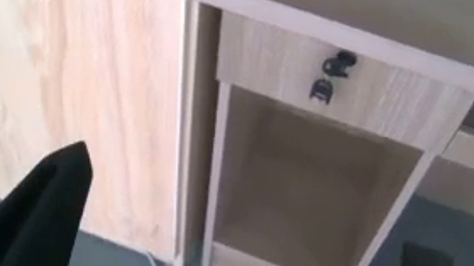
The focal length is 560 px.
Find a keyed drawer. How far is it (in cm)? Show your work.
Location: (280, 63)
Edges: (221, 45), (443, 119)
Size in the image = √((443 - 221)² + (119 - 45)²) = 234 px
True size ≈ 26.3 cm
Distance = focal length · true size / size in the image = 560 · 26.3 / 234 = 62.9 cm
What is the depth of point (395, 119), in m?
0.64
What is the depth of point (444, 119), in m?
0.61
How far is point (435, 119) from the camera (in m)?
0.62
